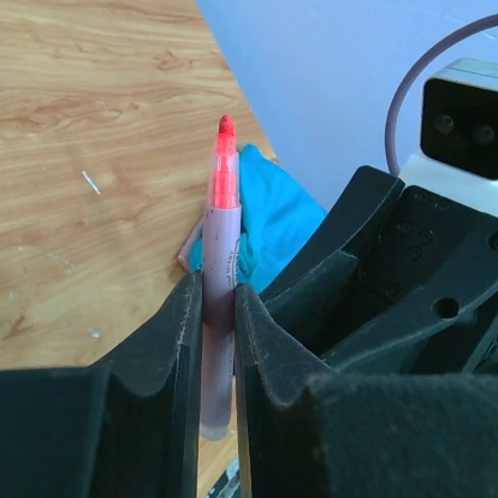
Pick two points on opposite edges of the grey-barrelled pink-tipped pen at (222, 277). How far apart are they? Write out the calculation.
Real size ≈ 1.0 cm
Edge pixels: (203, 277), (236, 278)
Apparent size = √((236 - 203)² + (278 - 277)²) = 33 px
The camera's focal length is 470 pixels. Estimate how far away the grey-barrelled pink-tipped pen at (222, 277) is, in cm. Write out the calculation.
Distance = focal length × real size / apparent size = 470 × 1.0 / 33 = 14.2 cm
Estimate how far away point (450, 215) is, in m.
0.191
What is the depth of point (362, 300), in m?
0.206
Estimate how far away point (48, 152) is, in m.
0.421
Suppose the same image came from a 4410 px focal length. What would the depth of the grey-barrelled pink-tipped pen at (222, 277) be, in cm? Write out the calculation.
Distance = focal length × real size / apparent size = 4410 × 1.0 / 33 = 133.6 cm
